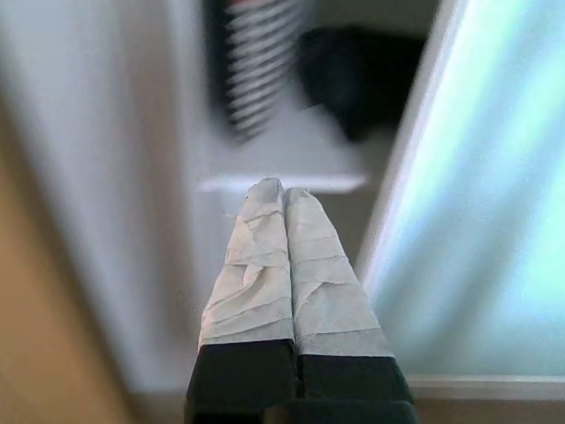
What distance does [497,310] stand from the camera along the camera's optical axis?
0.729 m

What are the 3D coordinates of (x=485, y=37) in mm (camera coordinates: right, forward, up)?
(191, 435, 166)

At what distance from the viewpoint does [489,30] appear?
0.431 m

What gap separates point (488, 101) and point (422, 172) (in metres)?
0.102

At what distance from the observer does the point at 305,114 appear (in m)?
0.756

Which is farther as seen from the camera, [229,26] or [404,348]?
[404,348]

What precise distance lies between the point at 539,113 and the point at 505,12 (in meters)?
0.127

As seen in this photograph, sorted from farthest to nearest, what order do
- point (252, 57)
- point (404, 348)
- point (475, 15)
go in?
point (404, 348) > point (252, 57) > point (475, 15)

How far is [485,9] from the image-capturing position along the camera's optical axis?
1.369 ft

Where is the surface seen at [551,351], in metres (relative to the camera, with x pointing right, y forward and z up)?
(0.475, 0.824, -0.248)

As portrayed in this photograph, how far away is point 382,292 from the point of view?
684 millimetres

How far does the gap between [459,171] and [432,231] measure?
0.098 meters

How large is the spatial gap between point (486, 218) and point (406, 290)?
0.163m

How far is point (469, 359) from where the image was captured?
2.728ft

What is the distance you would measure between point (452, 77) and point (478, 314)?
0.432 m

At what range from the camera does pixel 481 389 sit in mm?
924

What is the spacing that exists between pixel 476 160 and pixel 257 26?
1.032 feet

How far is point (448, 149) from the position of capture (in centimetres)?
51.8

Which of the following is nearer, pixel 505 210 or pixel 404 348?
pixel 505 210

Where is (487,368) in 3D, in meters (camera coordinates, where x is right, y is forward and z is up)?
(0.381, 0.858, -0.295)

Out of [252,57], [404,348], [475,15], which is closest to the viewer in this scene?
[475,15]

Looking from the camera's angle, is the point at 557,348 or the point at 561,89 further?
the point at 557,348

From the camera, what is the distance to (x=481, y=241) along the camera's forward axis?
2.036 ft
